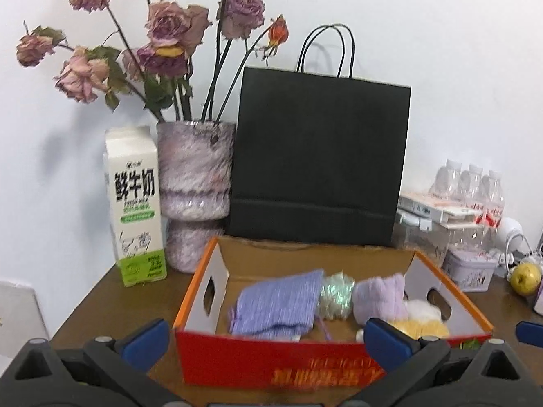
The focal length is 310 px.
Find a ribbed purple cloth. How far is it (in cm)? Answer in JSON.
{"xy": [277, 307], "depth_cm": 32.8}
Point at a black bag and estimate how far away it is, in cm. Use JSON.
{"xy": [318, 157], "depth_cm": 42.9}
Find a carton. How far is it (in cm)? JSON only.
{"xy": [136, 206], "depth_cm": 40.3}
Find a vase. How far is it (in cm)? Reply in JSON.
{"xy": [193, 189], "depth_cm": 42.4}
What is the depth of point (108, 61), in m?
0.343
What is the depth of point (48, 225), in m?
0.579
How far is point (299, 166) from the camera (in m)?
0.436
